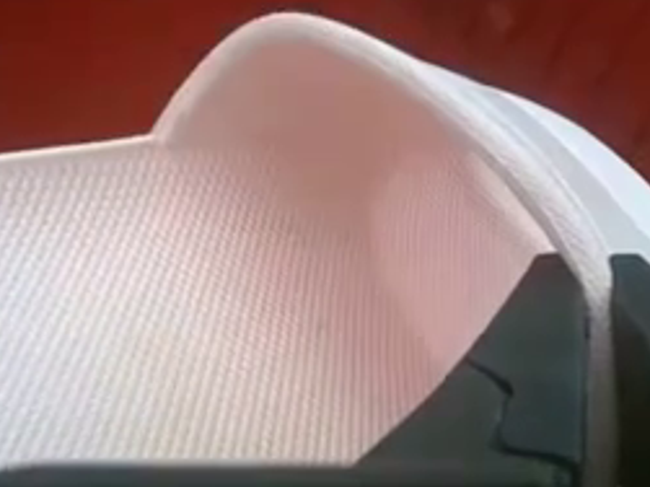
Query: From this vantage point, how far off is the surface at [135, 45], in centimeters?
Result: approximately 43.9 cm
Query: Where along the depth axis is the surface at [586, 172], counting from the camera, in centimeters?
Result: approximately 11.7 cm
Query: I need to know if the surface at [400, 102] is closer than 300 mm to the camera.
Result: yes
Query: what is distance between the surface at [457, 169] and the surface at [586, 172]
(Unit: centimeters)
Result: approximately 2.5 cm
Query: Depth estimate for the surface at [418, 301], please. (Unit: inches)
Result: approximately 5.6 in
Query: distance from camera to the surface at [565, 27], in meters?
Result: approximately 0.377 m
